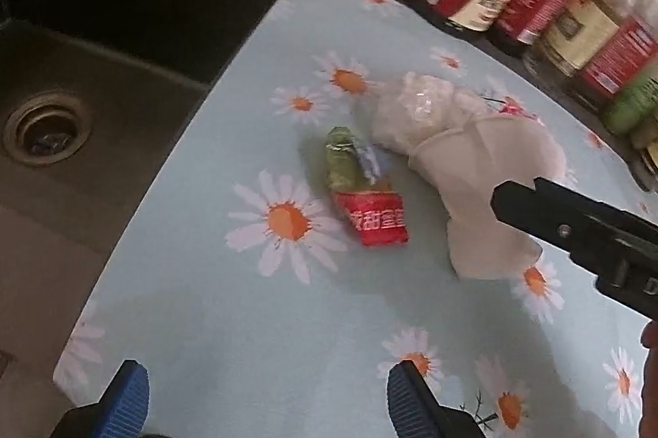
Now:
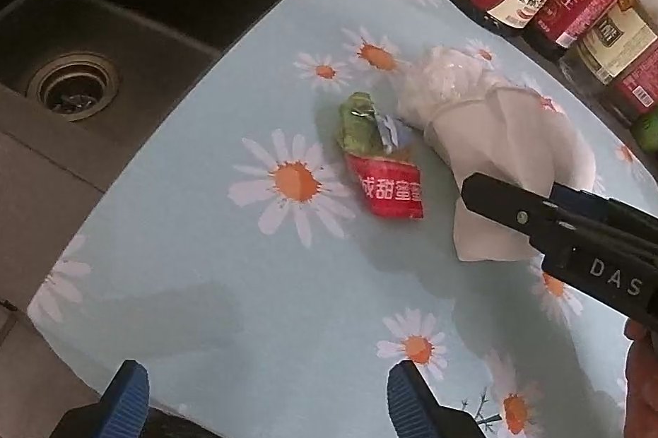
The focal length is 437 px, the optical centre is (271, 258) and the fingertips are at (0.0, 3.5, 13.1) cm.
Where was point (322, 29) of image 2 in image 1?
[294, 58]
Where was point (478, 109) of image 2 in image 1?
[459, 141]
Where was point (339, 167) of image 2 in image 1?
[326, 201]
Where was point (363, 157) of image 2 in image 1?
[349, 192]
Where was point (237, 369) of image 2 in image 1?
[251, 408]
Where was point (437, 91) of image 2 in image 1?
[413, 118]
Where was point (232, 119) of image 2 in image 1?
[221, 163]
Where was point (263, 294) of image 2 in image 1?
[269, 334]
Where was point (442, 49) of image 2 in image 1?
[414, 75]
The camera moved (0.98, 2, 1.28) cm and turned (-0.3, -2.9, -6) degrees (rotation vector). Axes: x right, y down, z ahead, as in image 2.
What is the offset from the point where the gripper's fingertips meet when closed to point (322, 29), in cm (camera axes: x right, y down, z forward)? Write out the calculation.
Same point in image 1: (294, 58)
Lens distortion: too large to triangulate
Depth by eye ≈ 27.7 cm
Right of the camera ≈ 3.6 cm
Down from the camera ≈ -16.2 cm
From the fingertips = (right, down, depth) − fingertips = (3.6, -16.2, 27.7) − (0.0, 3.5, 13.1) = (3.6, -19.7, 14.6) cm
Is that point where the fingertips would close? no
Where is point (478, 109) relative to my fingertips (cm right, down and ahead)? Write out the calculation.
Same point in image 1: (459, 141)
Lens distortion: too large to triangulate
Depth by eye ≈ 19.8 cm
Right of the camera ≈ 10.7 cm
Down from the camera ≈ -7.7 cm
From the fingertips = (right, down, depth) − fingertips = (10.7, -7.7, 19.8) − (0.0, 3.5, 13.1) = (10.7, -11.2, 6.7) cm
Is that point where the fingertips would close? no
